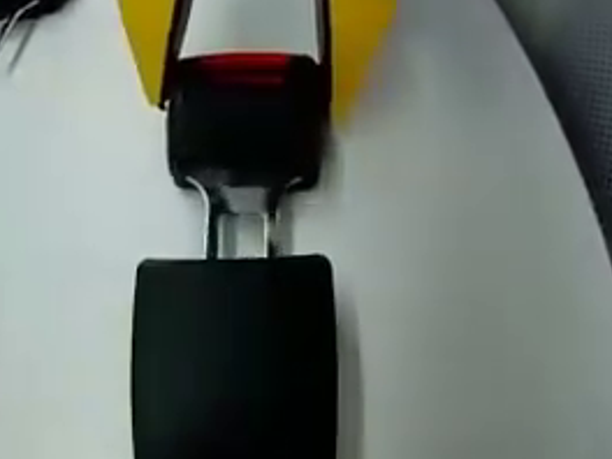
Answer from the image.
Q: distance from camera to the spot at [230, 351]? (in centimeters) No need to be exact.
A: Around 10 centimeters.
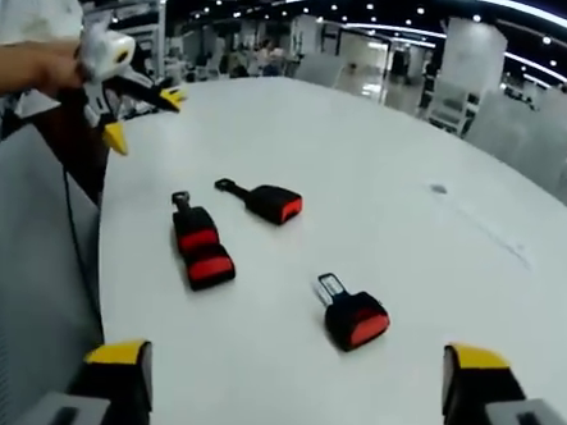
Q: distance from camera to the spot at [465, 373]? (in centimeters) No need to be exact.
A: Around 7 centimeters.
